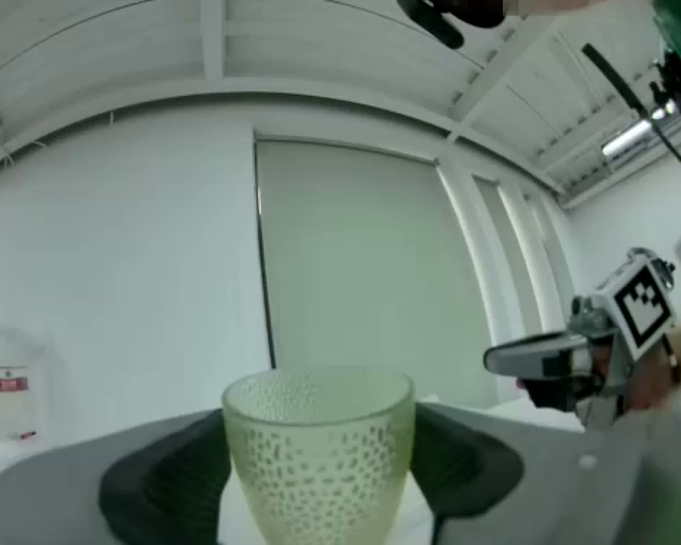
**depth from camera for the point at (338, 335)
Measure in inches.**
It's about 44.9 in away.

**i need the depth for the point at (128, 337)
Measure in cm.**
I'd say 65.1 cm.

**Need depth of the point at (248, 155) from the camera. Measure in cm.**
Looks like 119.5 cm.

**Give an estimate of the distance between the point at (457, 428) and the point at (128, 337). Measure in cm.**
Looks like 113.7 cm.

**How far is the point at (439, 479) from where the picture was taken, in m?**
I'd say 0.070 m.

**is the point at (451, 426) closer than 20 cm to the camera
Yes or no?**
Yes

